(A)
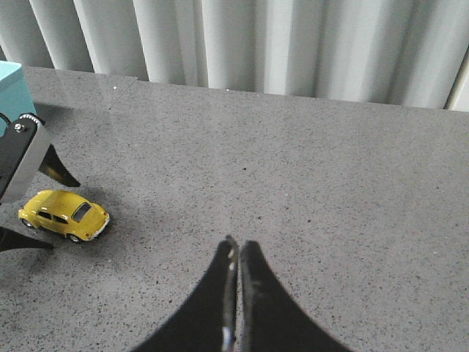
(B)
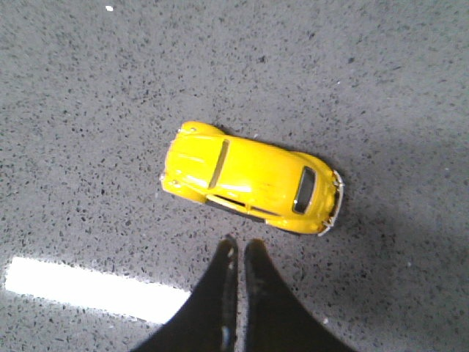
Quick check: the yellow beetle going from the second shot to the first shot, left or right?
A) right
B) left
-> B
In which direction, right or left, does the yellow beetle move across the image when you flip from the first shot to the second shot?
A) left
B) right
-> B
